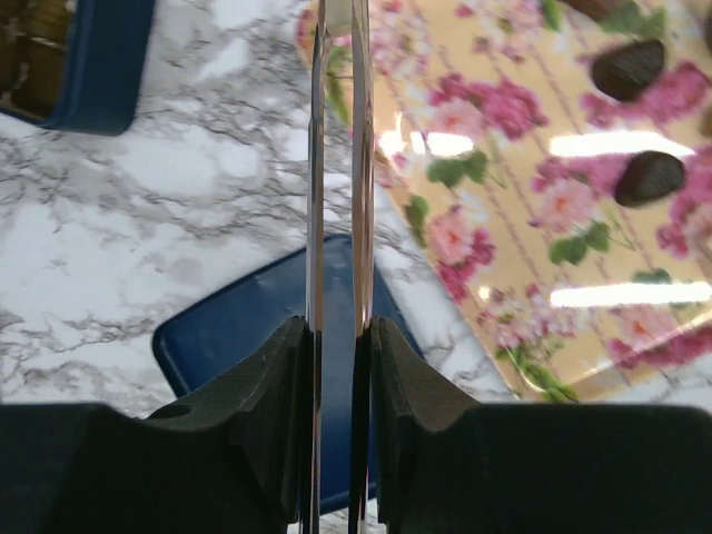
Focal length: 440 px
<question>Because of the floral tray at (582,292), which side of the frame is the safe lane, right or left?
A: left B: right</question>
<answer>A</answer>
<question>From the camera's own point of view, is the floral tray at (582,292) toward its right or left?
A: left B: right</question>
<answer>B</answer>
